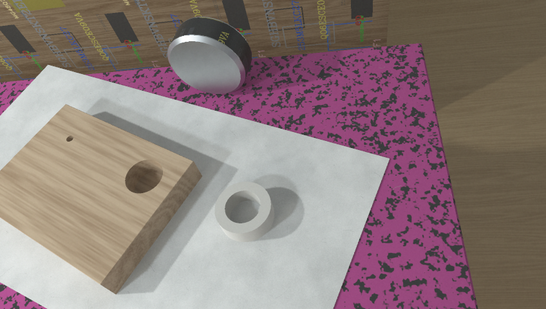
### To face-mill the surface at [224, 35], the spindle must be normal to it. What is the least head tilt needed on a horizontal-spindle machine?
approx. 51°

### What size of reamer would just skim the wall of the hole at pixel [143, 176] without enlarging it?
approx. 3.7 cm

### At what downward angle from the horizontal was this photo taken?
approx. 55°

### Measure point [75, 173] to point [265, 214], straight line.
approx. 19.4 cm

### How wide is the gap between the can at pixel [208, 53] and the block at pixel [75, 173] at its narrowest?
approx. 8.3 cm

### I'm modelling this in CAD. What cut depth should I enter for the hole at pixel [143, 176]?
approx. 2.1 cm

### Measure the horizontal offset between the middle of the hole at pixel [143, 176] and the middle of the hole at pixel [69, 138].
approx. 10.6 cm

